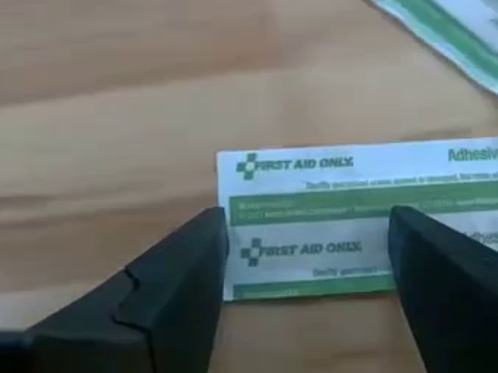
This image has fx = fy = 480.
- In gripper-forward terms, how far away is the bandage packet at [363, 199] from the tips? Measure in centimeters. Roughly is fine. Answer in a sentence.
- Depth-wise, along the approach, the bandage packet at [363, 199] lies in front of the fingers by 1 cm.
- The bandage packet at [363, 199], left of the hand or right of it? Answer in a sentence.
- To center on the bandage packet at [363, 199], the arm must translate right.
